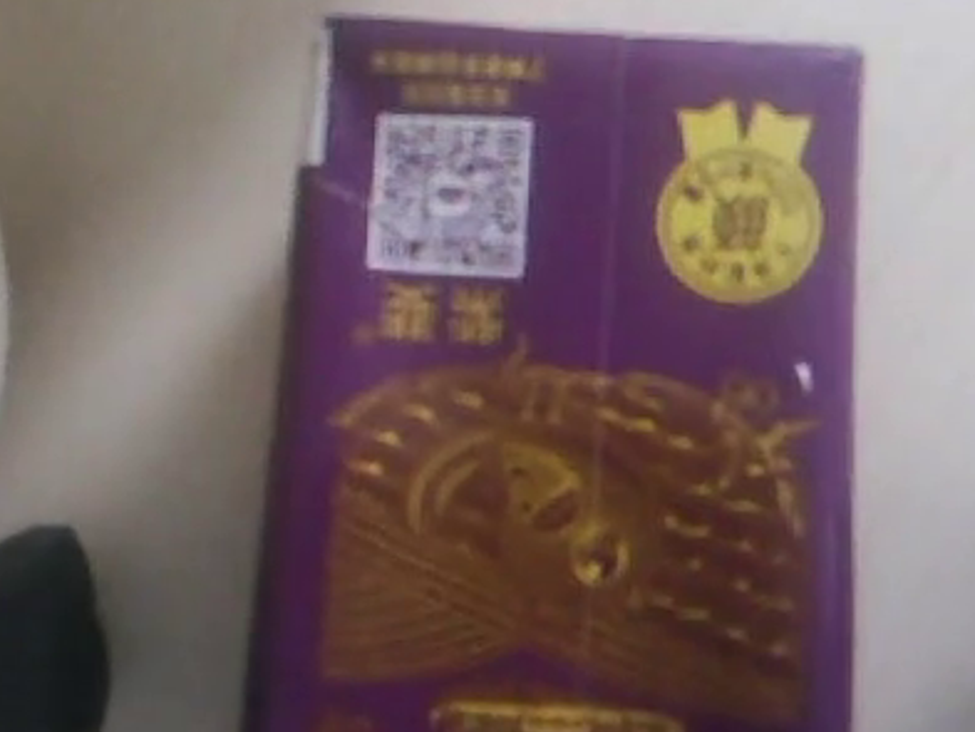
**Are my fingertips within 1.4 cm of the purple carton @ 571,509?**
no

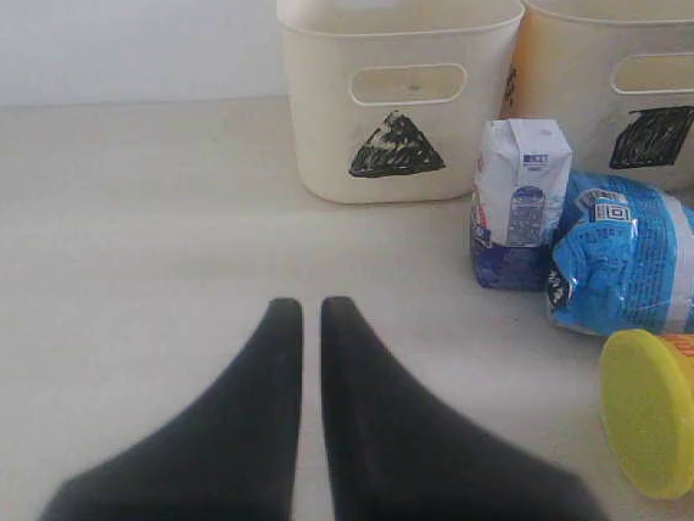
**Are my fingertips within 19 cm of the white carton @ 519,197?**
no

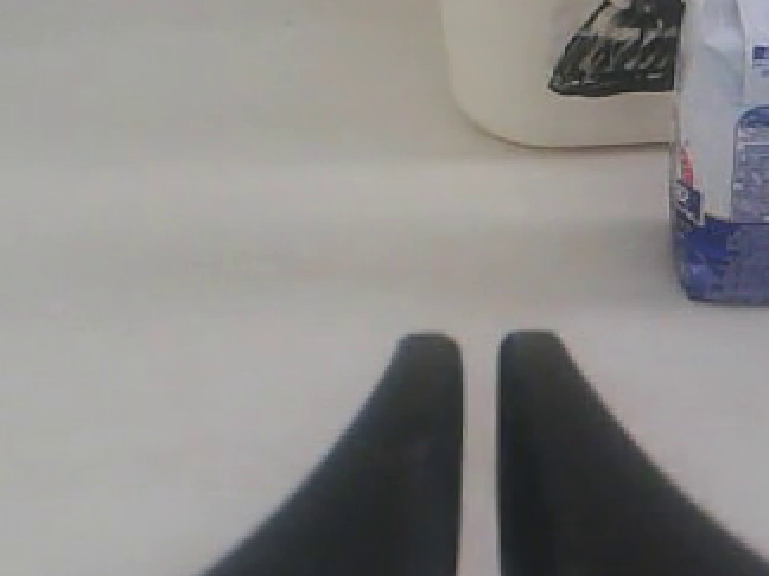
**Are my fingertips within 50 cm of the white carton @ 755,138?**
yes

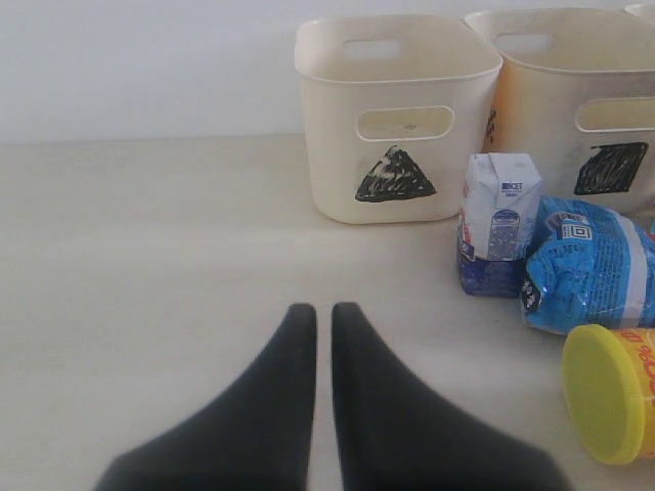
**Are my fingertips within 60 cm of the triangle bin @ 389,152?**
yes

